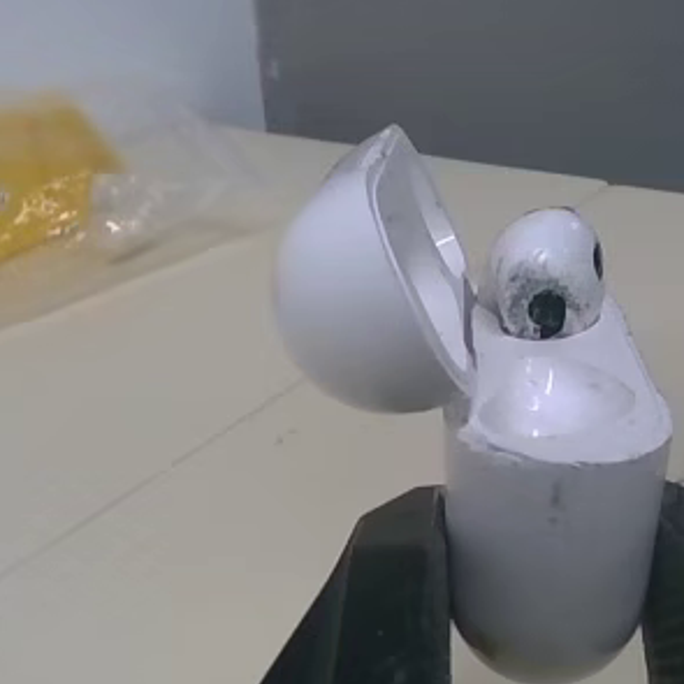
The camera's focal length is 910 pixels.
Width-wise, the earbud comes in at 1.0 centimetres.
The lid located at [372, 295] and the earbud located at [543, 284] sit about 1.6 centimetres from each other.
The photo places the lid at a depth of 7.5 centimetres.
